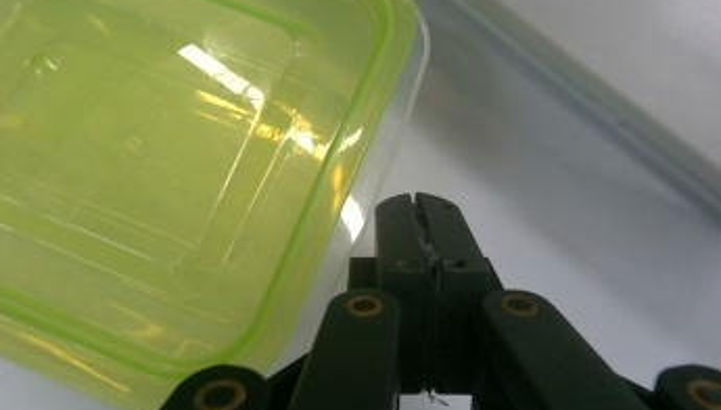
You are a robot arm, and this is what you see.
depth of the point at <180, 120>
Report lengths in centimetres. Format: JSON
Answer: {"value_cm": 14.4}
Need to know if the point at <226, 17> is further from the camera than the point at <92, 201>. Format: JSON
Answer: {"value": true}
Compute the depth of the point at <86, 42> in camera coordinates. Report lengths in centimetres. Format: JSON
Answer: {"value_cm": 15.6}
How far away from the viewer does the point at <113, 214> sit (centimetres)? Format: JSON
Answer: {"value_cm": 13.5}
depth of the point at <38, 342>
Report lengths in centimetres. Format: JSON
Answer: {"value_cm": 13.9}
